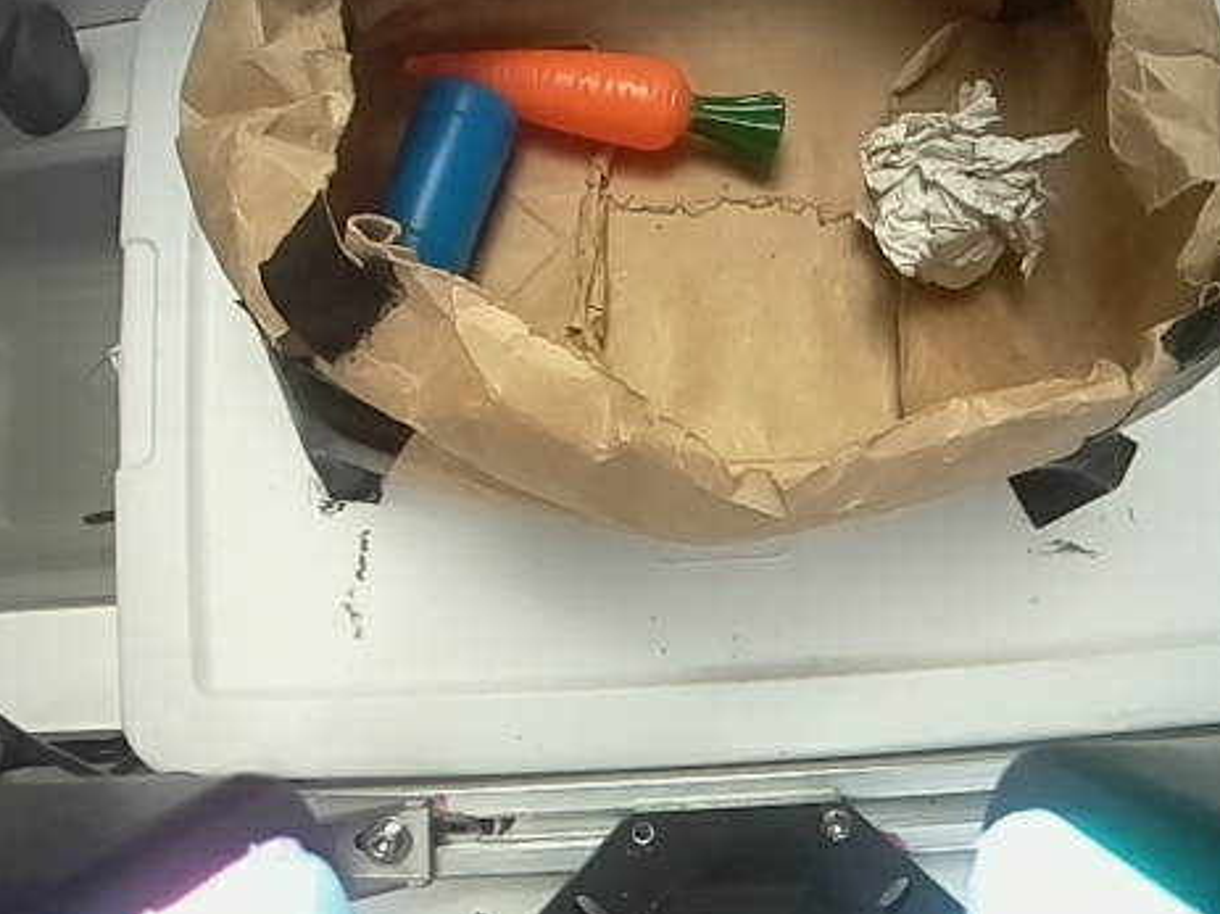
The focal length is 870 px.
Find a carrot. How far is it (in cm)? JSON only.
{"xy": [625, 101], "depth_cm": 27.8}
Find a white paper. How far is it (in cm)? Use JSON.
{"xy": [952, 193], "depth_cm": 24.6}
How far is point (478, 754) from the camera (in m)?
0.29
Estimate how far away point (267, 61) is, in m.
0.20
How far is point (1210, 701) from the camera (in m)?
0.28
